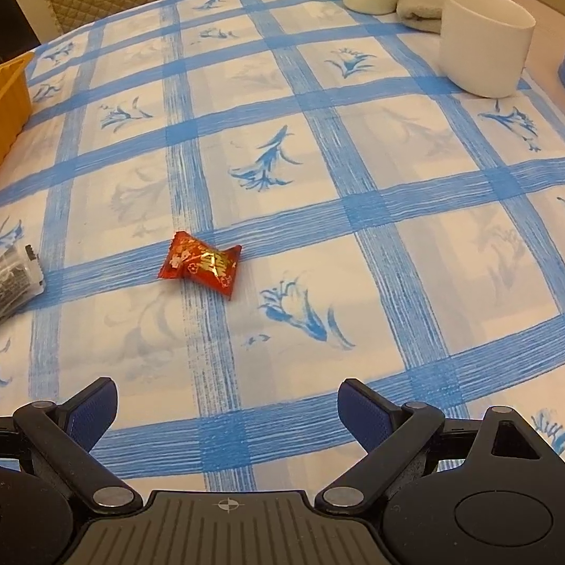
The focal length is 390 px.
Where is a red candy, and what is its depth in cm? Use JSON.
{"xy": [203, 262], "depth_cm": 21.9}
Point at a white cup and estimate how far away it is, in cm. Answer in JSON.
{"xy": [486, 48], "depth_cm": 21.6}
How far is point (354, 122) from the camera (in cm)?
27.1
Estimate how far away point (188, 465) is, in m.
0.188
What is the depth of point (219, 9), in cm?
41.8
